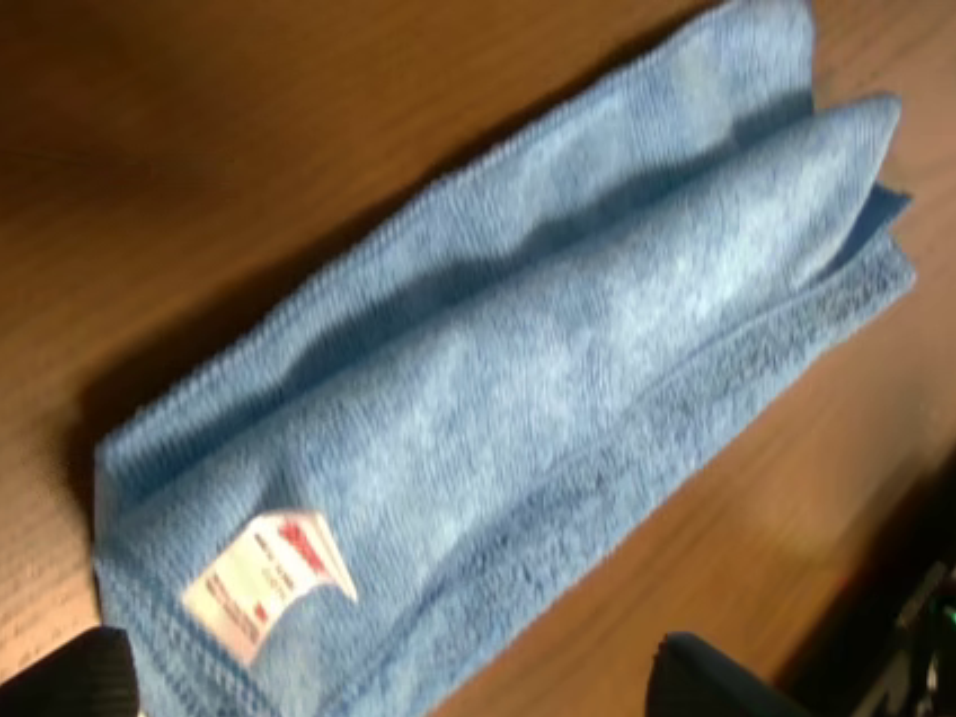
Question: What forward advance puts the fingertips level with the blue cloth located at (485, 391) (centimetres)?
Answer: 10.1 cm

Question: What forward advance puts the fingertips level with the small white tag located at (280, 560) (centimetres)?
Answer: 5.4 cm

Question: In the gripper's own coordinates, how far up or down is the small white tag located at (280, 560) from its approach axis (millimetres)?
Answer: down: 25 mm

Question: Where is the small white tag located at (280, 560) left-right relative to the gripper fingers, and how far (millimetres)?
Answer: left: 21 mm

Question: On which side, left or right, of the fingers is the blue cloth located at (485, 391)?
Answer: right

